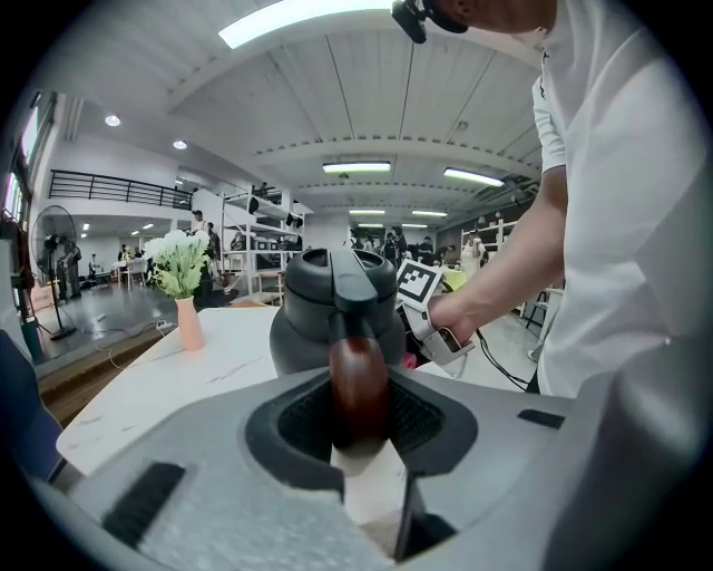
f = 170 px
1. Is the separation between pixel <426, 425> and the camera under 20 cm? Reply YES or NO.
YES
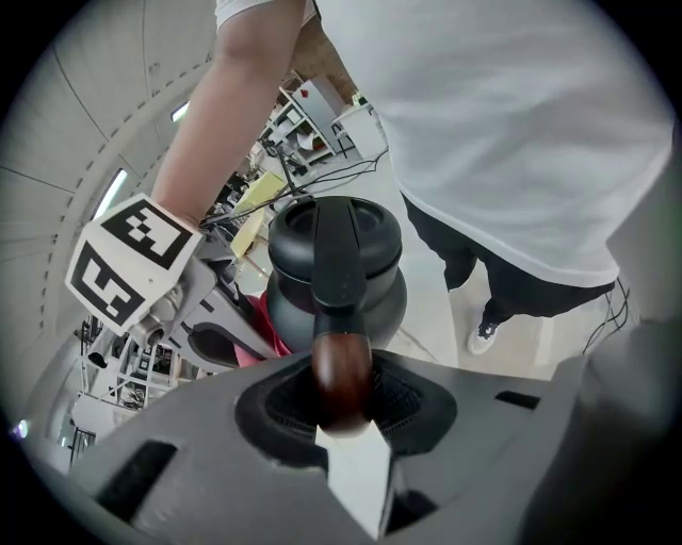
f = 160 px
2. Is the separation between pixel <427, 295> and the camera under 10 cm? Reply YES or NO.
NO
